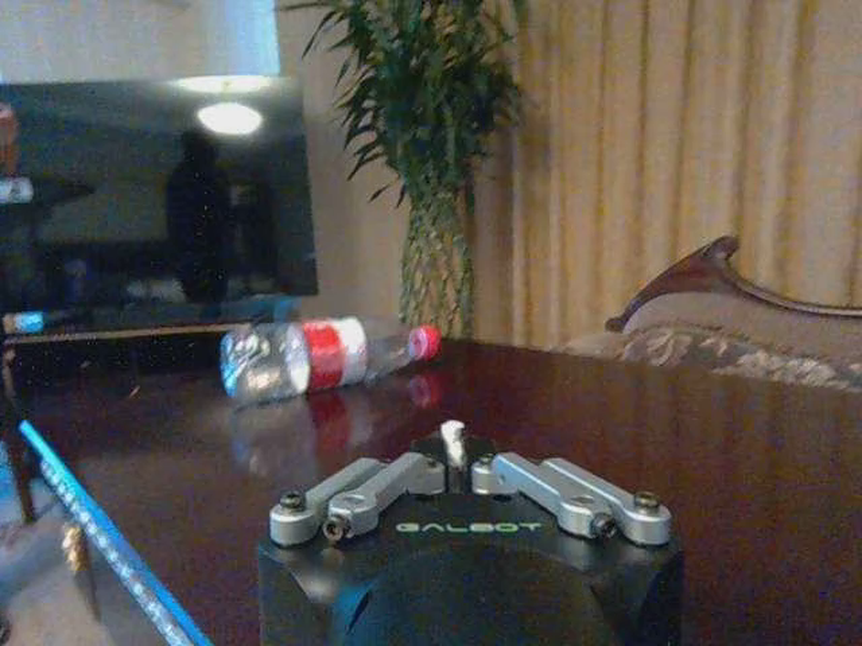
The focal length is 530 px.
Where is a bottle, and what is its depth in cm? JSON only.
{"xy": [271, 360], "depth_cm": 44.9}
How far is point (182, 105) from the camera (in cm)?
213.8
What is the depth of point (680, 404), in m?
0.39
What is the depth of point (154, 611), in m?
0.26
